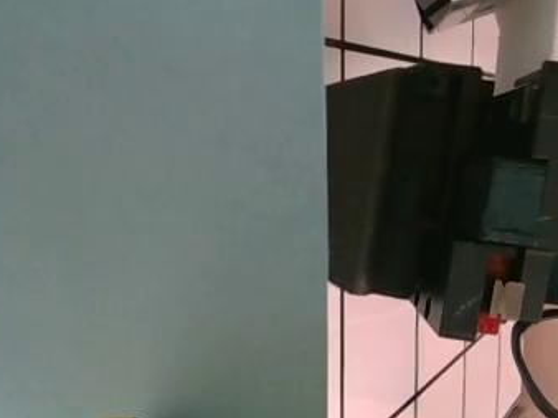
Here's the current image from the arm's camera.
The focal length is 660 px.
The range from the camera to the spot at pixel (x=240, y=119) is 0.074 m.
The range from the camera to the spot at pixel (x=311, y=171) is 0.070 m.
In the real scene, the spot at pixel (x=387, y=253) and the spot at pixel (x=240, y=119) are separated by 0.107 m, point to point.
In camera coordinates, the spot at pixel (x=387, y=253) has a depth of 0.174 m.
From the lens, the spot at pixel (x=435, y=139) is about 0.173 m away.
From the camera's viewpoint, the closer of the spot at pixel (x=220, y=199) and the spot at pixel (x=522, y=278) is the spot at pixel (x=220, y=199).
